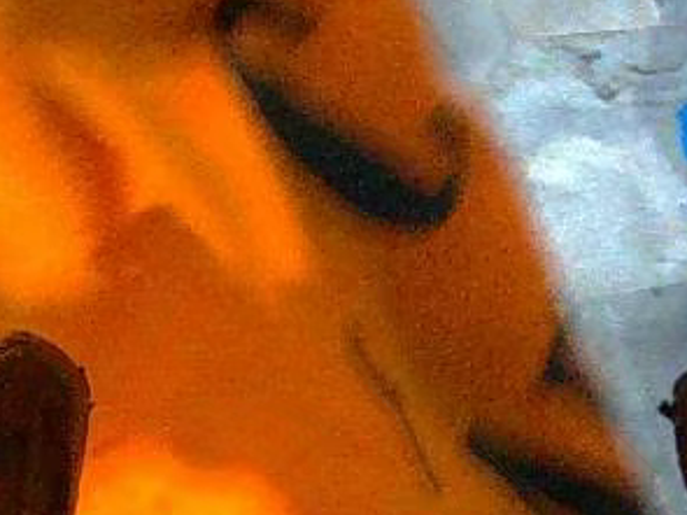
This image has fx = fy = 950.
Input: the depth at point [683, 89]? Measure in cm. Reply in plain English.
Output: Point [683, 89] has a depth from the camera of 106.3 cm.
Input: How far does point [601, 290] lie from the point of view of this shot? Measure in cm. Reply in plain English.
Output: The range from the camera to point [601, 290] is 94.3 cm.
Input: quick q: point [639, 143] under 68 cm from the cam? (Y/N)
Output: N.
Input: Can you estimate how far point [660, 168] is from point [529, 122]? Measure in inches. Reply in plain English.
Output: Going straight from point [529, 122] to point [660, 168] covers 5.9 in.
